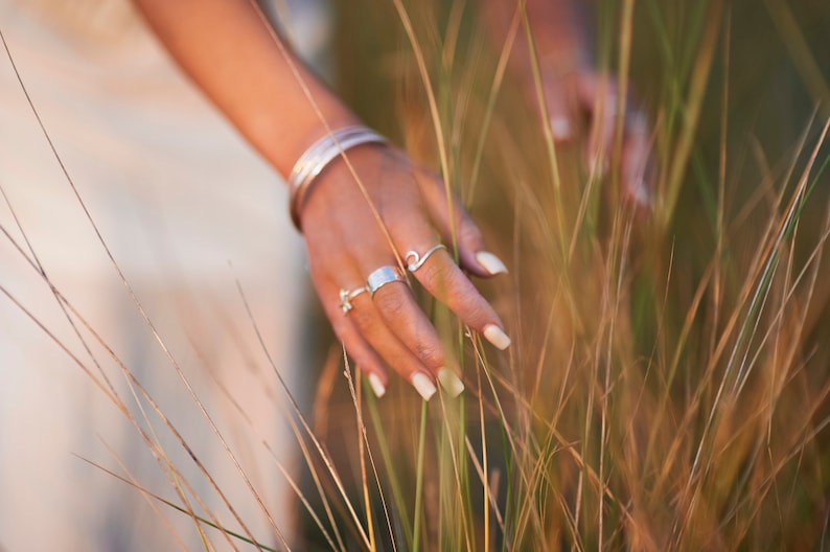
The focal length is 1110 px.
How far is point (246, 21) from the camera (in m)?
0.64
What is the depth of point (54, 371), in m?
0.78
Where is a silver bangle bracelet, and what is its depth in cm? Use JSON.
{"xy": [321, 161], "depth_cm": 63.2}
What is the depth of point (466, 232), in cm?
62.3
